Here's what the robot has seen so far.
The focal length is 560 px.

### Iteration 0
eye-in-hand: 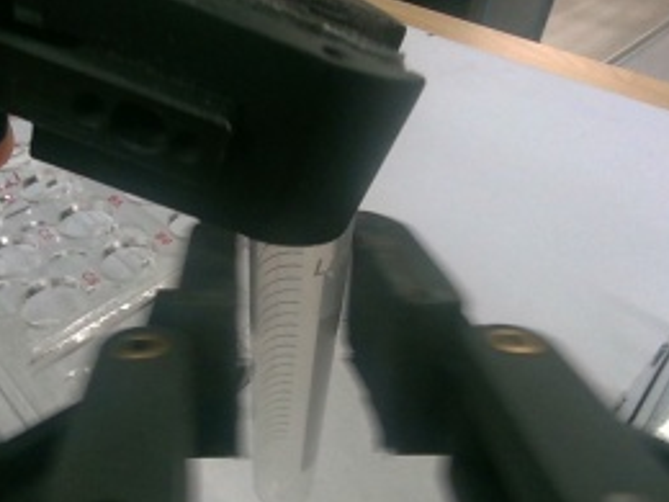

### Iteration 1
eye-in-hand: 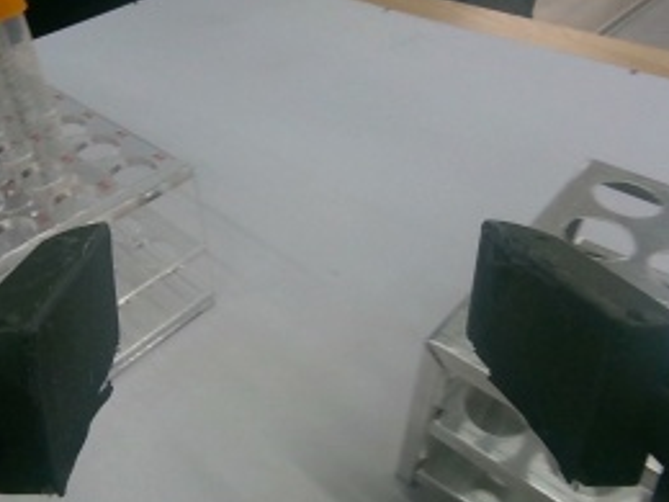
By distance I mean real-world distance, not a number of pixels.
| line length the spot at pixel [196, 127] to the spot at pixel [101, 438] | 21.4 cm. |
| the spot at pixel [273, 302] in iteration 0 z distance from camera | 9.1 cm. |
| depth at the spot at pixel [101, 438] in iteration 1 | 19.0 cm. |
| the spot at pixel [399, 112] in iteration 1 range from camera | 36.5 cm. |
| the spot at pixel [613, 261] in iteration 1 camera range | 16.1 cm. |
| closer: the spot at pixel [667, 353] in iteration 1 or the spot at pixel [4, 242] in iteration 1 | The spot at pixel [667, 353] in iteration 1. |
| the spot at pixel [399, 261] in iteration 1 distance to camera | 26.5 cm. |
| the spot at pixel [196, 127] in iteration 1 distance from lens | 34.6 cm. |
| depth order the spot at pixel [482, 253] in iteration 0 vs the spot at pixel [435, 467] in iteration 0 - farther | The spot at pixel [482, 253] in iteration 0. |
